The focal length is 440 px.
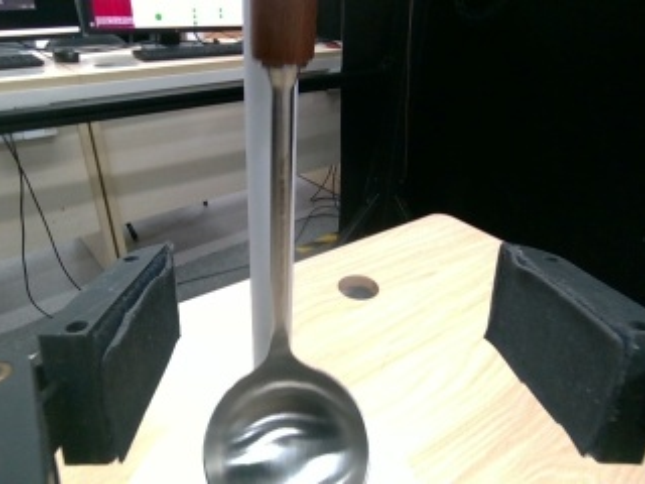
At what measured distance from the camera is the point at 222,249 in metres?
1.87

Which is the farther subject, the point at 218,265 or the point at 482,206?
the point at 218,265

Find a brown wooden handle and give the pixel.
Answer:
(283,31)

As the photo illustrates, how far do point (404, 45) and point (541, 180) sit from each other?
0.59 m

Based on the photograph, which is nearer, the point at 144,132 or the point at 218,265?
the point at 144,132

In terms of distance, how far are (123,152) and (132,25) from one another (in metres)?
0.48

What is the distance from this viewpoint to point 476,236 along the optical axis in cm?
65.2

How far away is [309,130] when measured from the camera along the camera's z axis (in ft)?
6.52

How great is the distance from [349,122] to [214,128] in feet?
1.63

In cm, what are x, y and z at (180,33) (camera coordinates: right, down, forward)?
(-54.1, -79.4, 162.4)

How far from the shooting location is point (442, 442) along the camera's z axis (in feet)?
1.17

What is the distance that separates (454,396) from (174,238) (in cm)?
171.1

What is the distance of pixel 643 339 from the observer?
69mm

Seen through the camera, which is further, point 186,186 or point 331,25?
point 331,25

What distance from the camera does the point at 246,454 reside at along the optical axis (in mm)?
175

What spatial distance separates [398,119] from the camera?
1.52m

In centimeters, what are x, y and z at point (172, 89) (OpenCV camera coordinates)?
(-37.7, -38.2, 107.3)

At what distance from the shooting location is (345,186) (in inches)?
68.97

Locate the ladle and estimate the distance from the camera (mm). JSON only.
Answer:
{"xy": [287, 430], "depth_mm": 183}
